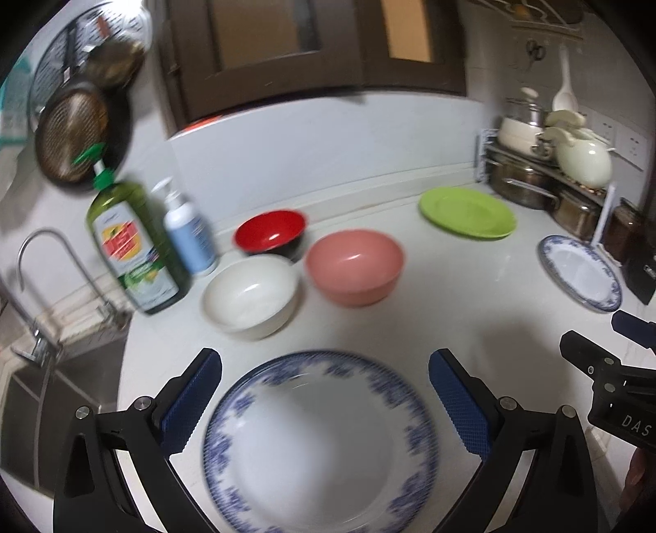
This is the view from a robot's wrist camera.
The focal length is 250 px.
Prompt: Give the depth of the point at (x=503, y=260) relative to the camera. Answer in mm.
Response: 311 mm

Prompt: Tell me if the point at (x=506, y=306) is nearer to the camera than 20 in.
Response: Yes

